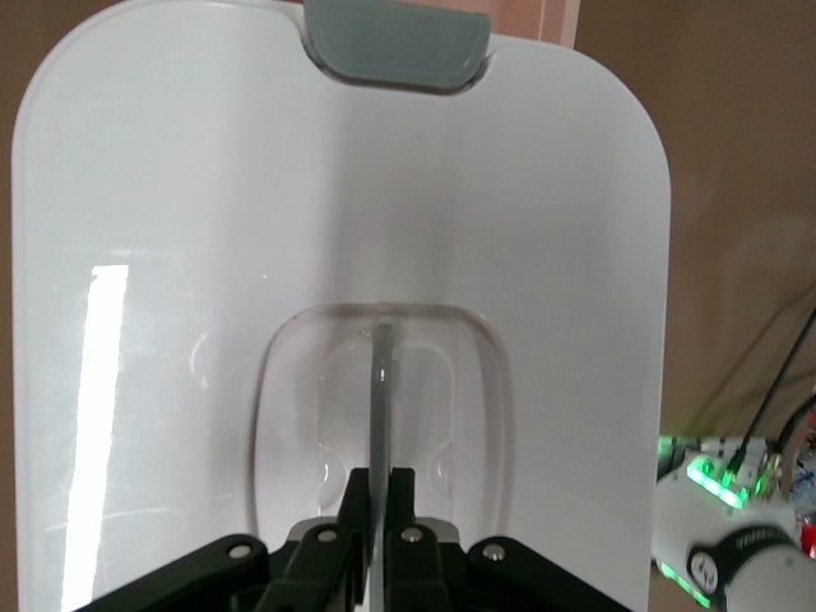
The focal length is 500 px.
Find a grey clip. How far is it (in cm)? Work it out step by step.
Location: (394, 46)
Opposite edges: (305, 33), (486, 56)
Span in pixels = √((486 - 305)² + (56 - 33)²) = 182 px
Actual span ≈ 6.7 cm
Depth = focal length · actual span / span in pixels = 500 · 6.7 / 182 = 18.4 cm
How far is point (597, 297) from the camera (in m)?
0.21
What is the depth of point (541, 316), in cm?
20.5
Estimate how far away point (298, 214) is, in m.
0.18
